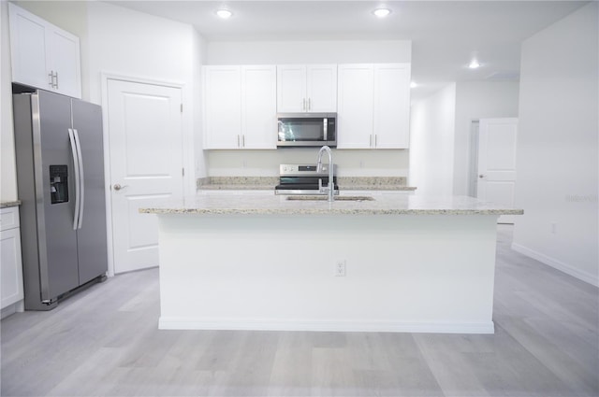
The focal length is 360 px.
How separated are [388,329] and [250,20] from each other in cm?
335

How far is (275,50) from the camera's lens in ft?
14.9

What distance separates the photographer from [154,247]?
12.7ft

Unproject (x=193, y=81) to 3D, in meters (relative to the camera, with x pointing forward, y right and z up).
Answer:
(4.05, -1.20, 1.33)

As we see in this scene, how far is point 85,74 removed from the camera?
3.44 m

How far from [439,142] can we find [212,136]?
4.95m

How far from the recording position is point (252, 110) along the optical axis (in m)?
4.36

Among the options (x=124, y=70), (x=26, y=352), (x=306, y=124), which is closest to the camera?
(x=26, y=352)

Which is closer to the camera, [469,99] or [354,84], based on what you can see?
[354,84]

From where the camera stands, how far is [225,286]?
2393 millimetres

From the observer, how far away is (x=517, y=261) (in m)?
4.19

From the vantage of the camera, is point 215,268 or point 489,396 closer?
point 489,396

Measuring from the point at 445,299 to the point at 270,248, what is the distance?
1.20 meters

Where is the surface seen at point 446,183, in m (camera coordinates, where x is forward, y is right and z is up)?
(6.92, 2.85, 0.29)

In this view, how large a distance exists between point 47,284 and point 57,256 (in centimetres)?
22

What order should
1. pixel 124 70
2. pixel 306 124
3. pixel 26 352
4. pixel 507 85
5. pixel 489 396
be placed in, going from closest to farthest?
pixel 489 396
pixel 26 352
pixel 124 70
pixel 306 124
pixel 507 85

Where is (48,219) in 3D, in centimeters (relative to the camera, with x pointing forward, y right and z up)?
(275, -193, -16)

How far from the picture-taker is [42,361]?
2043 millimetres

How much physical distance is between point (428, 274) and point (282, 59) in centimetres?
333

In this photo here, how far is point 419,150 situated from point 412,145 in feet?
2.49

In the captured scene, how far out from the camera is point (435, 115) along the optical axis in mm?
7617

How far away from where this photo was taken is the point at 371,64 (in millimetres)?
4242

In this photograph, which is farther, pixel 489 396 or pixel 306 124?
pixel 306 124
